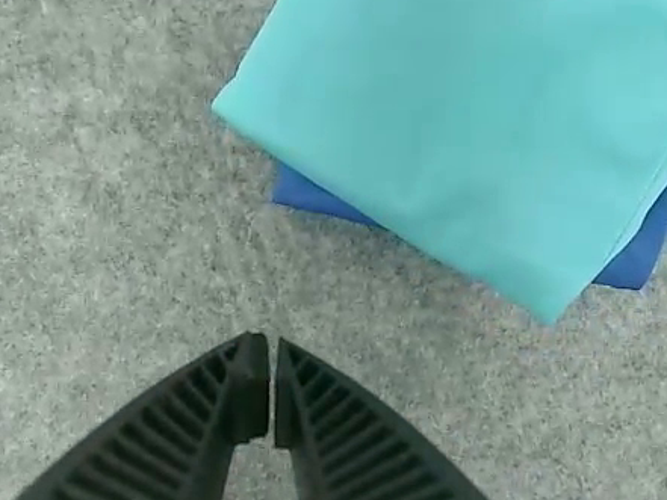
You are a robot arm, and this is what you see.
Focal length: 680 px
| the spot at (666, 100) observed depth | 0.225 m. |
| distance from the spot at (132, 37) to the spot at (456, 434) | 0.208 m. |
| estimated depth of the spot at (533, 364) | 0.287 m. |
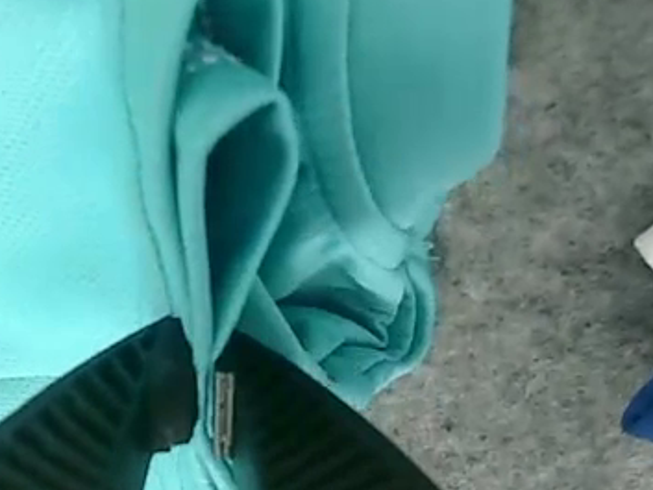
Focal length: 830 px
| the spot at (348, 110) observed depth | 0.120 m. |
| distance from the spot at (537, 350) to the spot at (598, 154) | 0.048 m. |
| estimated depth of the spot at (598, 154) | 0.162 m. |
